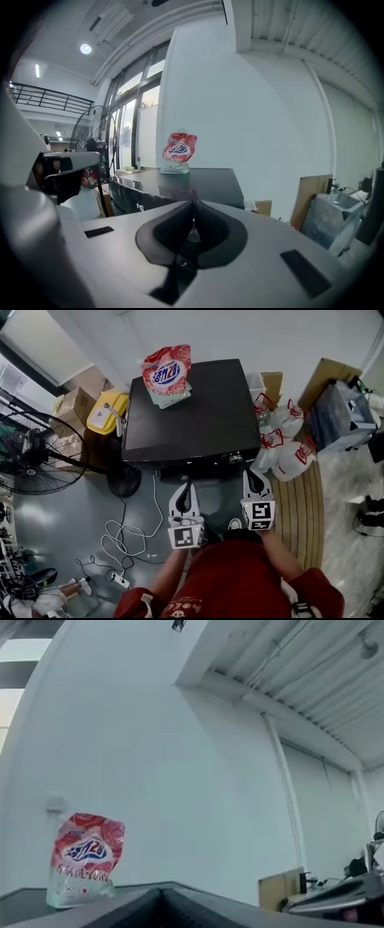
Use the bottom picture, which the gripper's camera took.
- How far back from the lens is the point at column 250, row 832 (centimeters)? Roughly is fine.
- approx. 138 centimeters
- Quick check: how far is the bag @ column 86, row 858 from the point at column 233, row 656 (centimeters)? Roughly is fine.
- approx. 217 centimeters
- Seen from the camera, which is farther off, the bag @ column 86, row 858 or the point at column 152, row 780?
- the point at column 152, row 780
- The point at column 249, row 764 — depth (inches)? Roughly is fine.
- approx. 67 inches
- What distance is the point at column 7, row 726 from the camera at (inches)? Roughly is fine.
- approx. 42 inches
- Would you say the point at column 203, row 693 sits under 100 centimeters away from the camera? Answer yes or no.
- no
